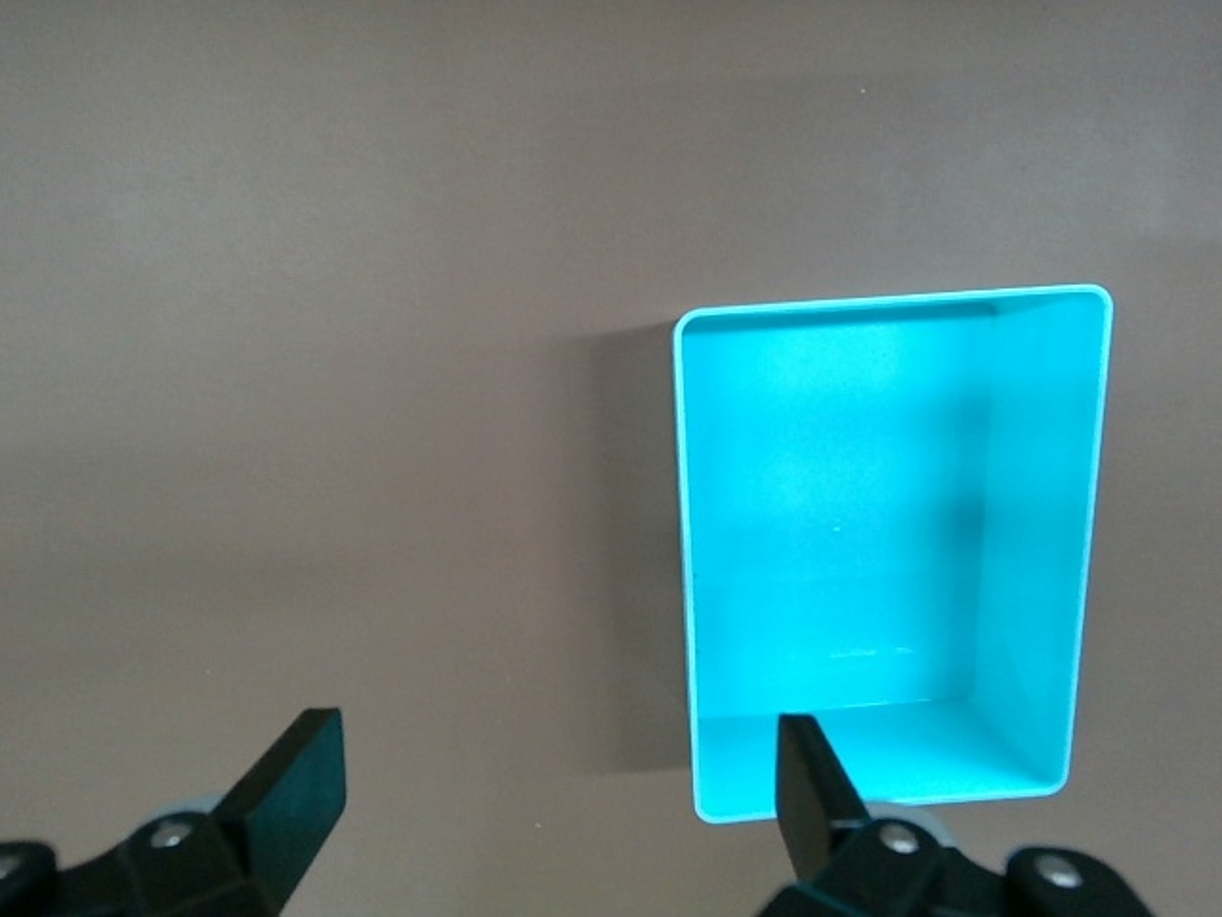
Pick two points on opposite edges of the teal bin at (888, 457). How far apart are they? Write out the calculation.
True size ≈ 25.2 cm
Opposite edges: (685, 562), (1089, 545)
Apparent size = √((1089 - 685)² + (562 - 545)²) = 404 px
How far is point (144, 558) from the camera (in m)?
0.513
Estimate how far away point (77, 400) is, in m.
0.488
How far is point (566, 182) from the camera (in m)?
0.470
